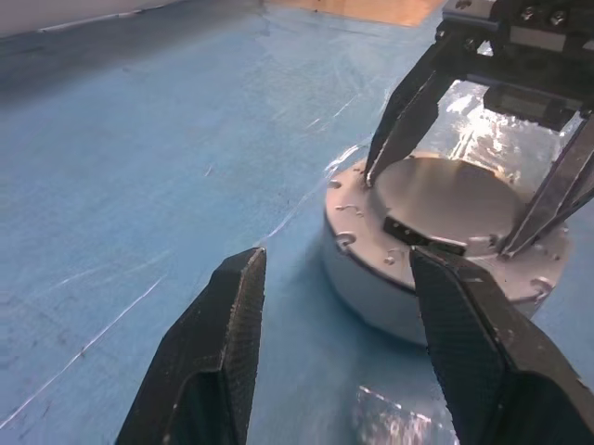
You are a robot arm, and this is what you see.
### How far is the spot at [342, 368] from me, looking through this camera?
13.1cm

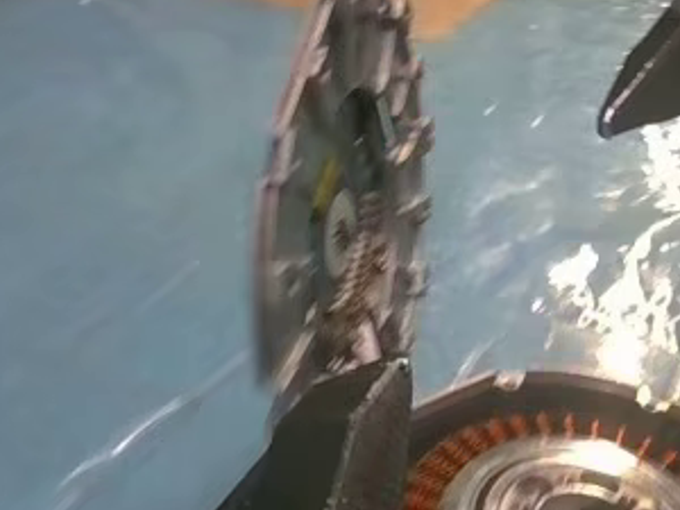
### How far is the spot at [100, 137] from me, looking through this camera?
39.1cm

